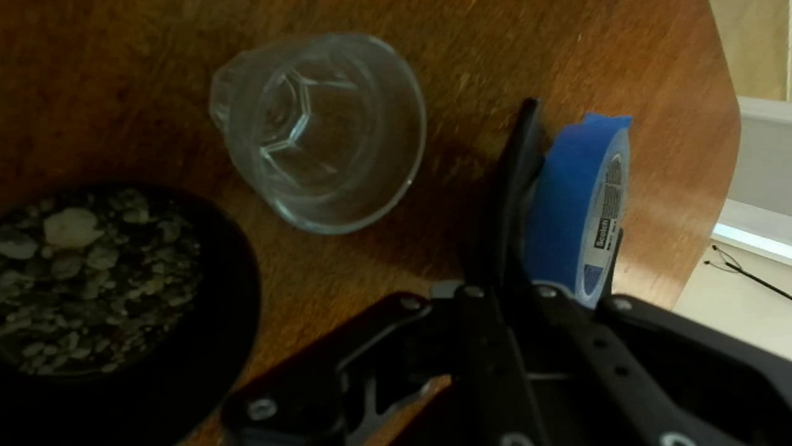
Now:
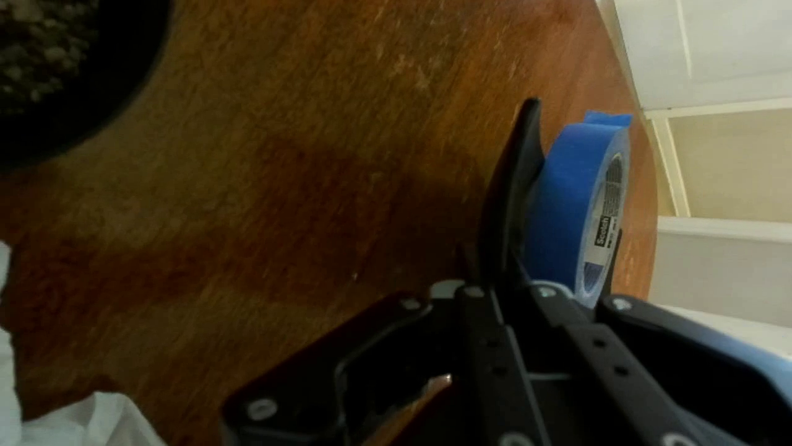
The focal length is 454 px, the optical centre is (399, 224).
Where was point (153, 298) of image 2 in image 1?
hidden
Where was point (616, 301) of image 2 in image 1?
on the gripper
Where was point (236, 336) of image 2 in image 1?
hidden
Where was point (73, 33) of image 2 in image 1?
[183, 287]
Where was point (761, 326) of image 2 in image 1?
out of view
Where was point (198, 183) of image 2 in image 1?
[278, 334]
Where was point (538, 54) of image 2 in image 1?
[608, 91]
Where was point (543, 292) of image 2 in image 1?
on the gripper
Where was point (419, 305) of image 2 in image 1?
on the gripper
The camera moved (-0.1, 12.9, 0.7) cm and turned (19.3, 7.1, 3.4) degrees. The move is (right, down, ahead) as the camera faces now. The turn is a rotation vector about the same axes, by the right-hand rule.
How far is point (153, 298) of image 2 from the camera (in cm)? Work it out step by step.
Same point in image 1: hidden, so can't triangulate
Depth ≈ 14.9 cm
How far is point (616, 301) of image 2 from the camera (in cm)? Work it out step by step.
Same point in image 1: it moves with the camera, so can't triangulate
Depth ≈ 12.1 cm
